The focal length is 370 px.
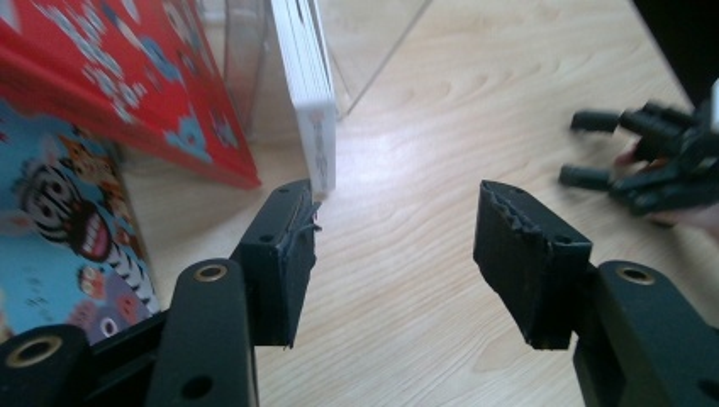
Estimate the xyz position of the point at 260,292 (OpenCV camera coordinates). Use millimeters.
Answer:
(-20, 19, 76)

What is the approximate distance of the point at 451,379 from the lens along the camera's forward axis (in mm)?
258

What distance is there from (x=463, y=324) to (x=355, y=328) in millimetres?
87

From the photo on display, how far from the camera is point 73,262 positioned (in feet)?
0.508

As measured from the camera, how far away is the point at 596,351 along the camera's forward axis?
6.7 centimetres

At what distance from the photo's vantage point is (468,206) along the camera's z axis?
0.311 m

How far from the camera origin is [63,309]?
0.141 meters

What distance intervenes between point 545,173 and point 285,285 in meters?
0.349

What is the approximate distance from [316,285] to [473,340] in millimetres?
128

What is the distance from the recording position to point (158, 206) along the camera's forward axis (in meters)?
0.223

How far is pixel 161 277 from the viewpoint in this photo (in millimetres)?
213

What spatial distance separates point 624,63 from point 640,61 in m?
0.034

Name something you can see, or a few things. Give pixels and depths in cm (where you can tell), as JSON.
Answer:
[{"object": "red book", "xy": [109, 77]}, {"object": "blue book", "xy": [58, 221], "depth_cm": 15.5}]

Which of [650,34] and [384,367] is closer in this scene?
[384,367]

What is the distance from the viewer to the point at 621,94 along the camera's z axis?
0.447 metres

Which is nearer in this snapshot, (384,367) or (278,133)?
(384,367)

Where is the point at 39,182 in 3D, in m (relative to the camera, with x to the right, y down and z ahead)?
(-0.134, -0.009, 0.153)

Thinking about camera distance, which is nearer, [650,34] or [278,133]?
[278,133]
